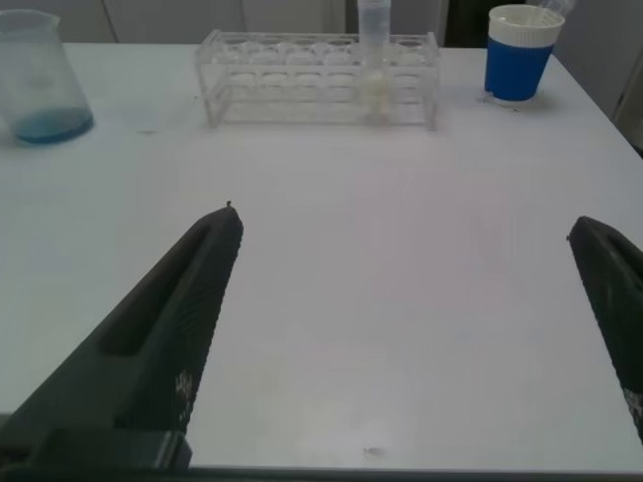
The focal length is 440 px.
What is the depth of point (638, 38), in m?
1.366
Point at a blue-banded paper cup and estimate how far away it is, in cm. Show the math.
Location: (525, 26)
Edge pixels: (488, 54), (548, 57)
Span in pixels = sqrt((548 - 488)^2 + (57 - 54)^2) = 60 px
True span ≈ 6.2 cm
Depth = focal length * true span / span in pixels = 440 * 6.2 / 60 = 45.5 cm
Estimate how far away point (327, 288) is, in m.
0.293
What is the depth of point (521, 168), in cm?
40.4
